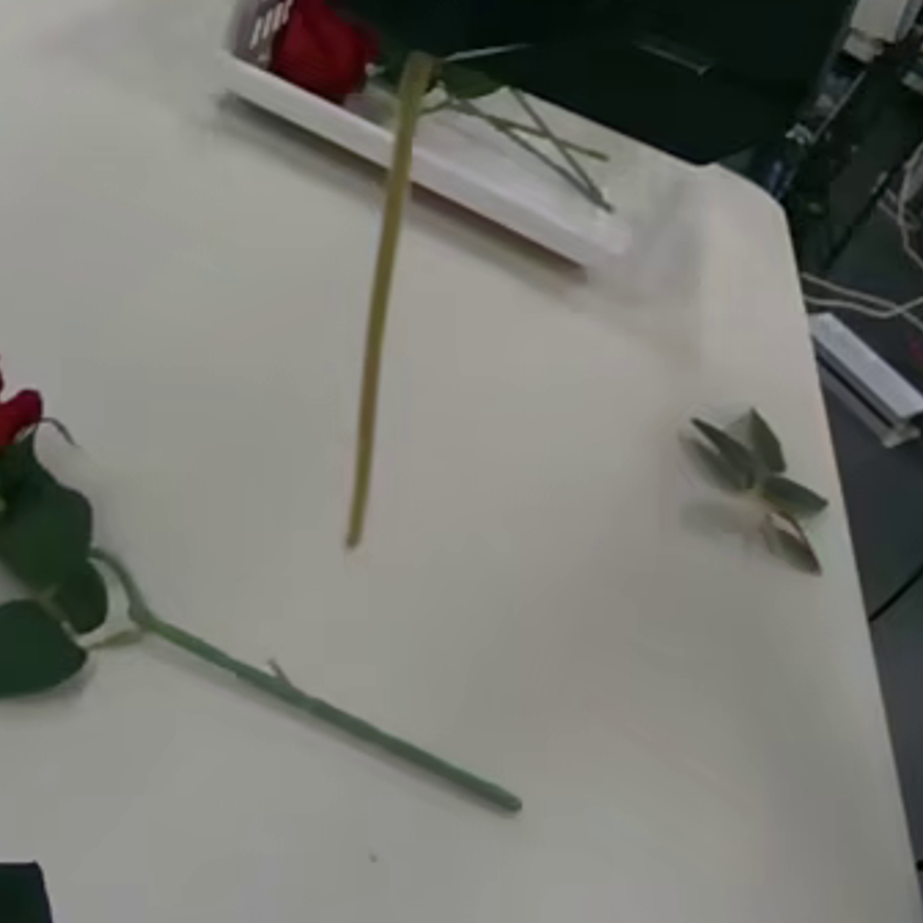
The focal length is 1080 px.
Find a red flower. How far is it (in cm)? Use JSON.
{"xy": [317, 48], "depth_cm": 78.8}
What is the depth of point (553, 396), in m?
0.686
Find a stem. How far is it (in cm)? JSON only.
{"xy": [144, 616], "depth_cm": 42.4}
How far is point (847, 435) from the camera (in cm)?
257.1
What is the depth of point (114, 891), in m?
0.345
